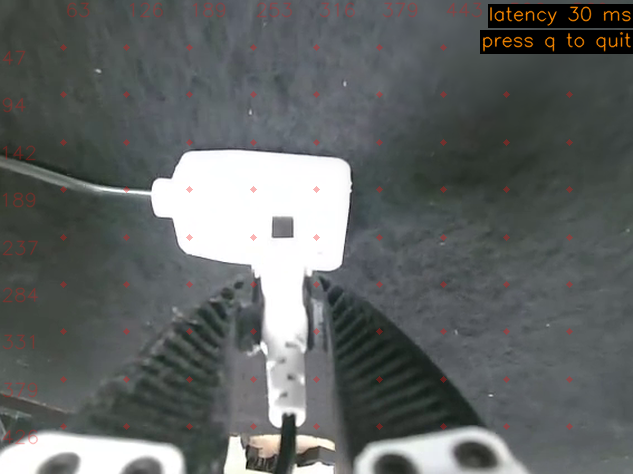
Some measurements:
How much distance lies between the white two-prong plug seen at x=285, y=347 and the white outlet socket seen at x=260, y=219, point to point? 1.4 in
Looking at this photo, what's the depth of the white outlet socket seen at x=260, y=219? 5.4 in
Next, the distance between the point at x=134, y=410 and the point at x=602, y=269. 5.6 in
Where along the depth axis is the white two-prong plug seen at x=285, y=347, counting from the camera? 5.1 in
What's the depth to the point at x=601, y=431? 8.9 in
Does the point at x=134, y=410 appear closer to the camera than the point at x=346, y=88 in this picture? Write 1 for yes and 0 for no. 1
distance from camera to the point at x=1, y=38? 4.8 in
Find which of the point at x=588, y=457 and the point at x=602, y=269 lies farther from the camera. the point at x=588, y=457
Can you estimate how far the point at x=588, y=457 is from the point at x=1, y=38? 11.1 in
